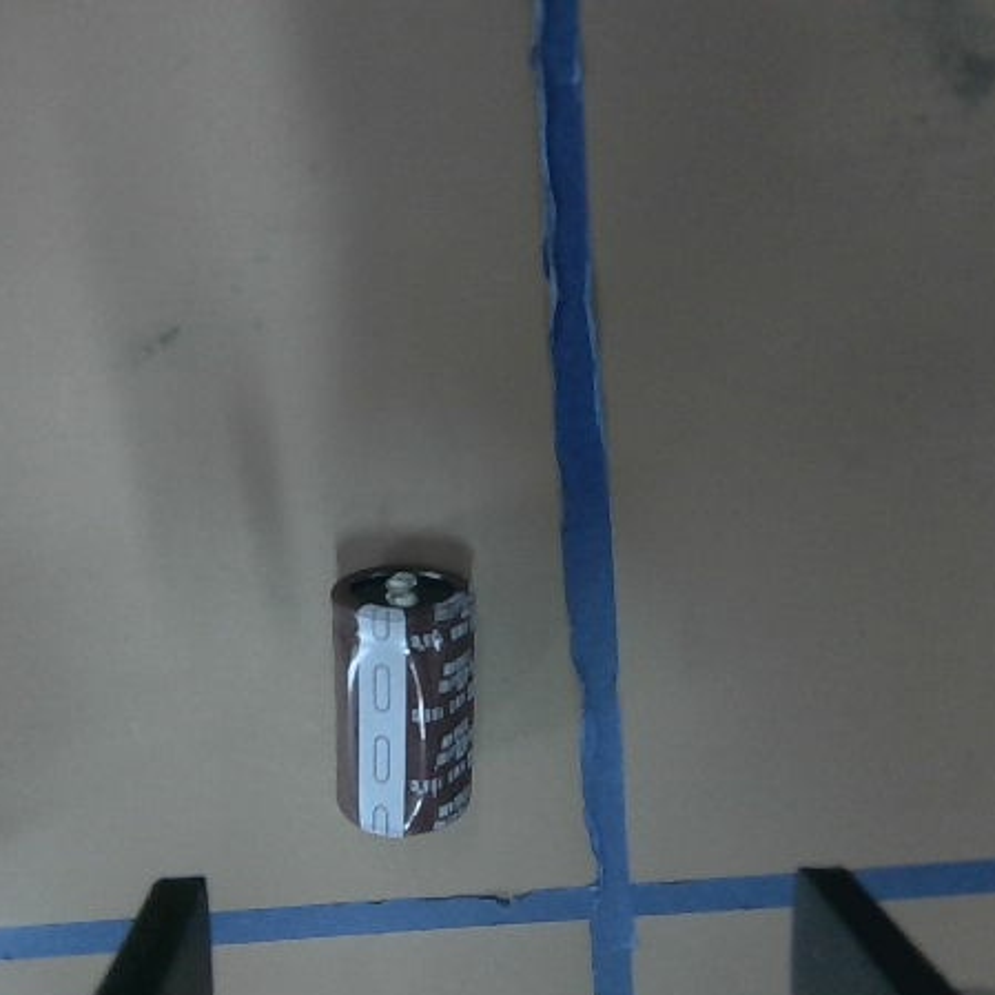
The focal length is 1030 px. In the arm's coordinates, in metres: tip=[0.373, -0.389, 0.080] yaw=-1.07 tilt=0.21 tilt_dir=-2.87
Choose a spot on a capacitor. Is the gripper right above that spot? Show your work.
Capacitor: pixel (408, 701)
Going straight down, the gripper lands at: (483, 680)
Offset right in the picture ~ -0.015 m
Offset up in the picture ~ 0.010 m (as if seen from straight overhead; perspective puts the point's pixel below the landing spot)
Picture right, in the arm's axes = (cos(yaw), sin(yaw)) = (cos(-1.07), sin(-1.07)) = (0.480, -0.877)
Picture up, in the arm's axes = (-sin(yaw), cos(yaw)) = (0.877, 0.480)
Move = offset right * picture right + offset up * picture up = -0.015 * (0.480, -0.877) + 0.010 * (0.877, 0.480) = (0.002, 0.018) m
New position = tip + move = (0.373, -0.389) + (0.002, 0.018) = (0.375, -0.371) m
Length of the move = sqrt(0.002**2 + 0.018**2) = 0.018 m
Lined up (within 0.02 m)? 0.018 < 0.02, so yes
